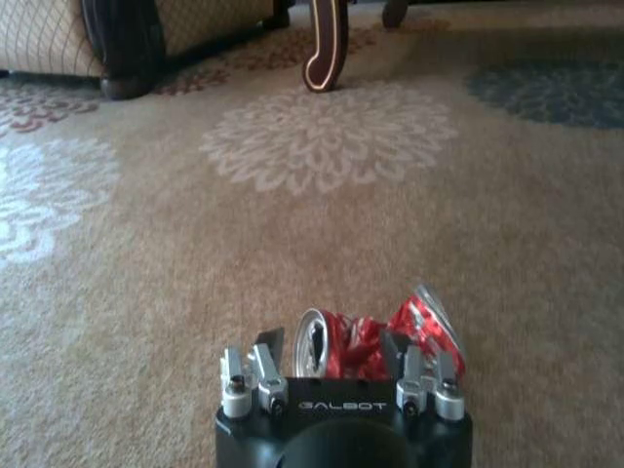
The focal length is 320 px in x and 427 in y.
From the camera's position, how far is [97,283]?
30.7 cm

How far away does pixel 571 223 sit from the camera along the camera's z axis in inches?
12.24

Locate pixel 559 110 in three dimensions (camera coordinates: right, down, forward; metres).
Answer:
(0.396, -0.154, 0.511)

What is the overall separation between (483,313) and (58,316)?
36.0 centimetres

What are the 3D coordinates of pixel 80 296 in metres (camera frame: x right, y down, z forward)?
(-0.220, 0.042, 0.296)

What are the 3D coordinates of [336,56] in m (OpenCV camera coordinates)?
(0.044, -0.277, 0.647)

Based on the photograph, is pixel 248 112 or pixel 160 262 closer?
pixel 160 262

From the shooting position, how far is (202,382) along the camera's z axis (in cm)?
22.4

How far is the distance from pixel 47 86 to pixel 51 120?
13.26 inches

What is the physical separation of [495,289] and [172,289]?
28.4 cm

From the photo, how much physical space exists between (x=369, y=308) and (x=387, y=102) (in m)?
0.416

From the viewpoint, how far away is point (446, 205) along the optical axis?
0.347 meters

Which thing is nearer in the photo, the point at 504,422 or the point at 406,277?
the point at 504,422

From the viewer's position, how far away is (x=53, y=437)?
0.206 metres

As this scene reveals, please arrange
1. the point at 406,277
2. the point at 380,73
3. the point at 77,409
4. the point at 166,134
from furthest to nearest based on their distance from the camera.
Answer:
1. the point at 380,73
2. the point at 166,134
3. the point at 406,277
4. the point at 77,409

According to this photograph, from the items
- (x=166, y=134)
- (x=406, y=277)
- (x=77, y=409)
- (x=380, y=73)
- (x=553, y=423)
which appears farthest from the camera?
(x=380, y=73)

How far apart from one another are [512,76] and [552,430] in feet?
2.103

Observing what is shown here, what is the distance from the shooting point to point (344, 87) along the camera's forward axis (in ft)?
2.217

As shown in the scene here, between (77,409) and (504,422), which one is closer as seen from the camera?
(504,422)

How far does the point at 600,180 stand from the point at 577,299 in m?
0.187

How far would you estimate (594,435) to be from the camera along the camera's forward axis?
180 mm

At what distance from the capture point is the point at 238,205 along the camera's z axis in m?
0.385

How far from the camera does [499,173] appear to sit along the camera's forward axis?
0.387 meters
